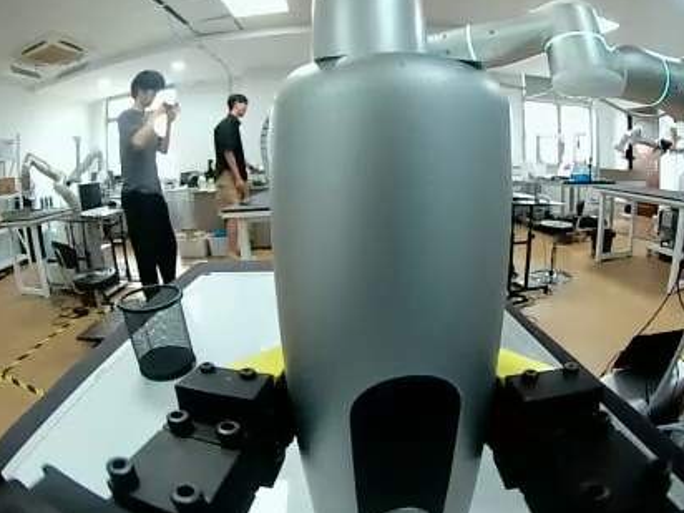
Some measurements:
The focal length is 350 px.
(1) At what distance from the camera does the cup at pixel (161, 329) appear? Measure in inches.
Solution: 14.3 inches
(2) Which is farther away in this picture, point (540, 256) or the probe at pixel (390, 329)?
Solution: point (540, 256)
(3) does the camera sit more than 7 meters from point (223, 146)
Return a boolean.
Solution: false
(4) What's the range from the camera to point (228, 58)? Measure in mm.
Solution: 4123 millimeters
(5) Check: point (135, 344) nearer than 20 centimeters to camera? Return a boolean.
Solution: false
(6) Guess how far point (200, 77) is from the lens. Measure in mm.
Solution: 4751 millimeters
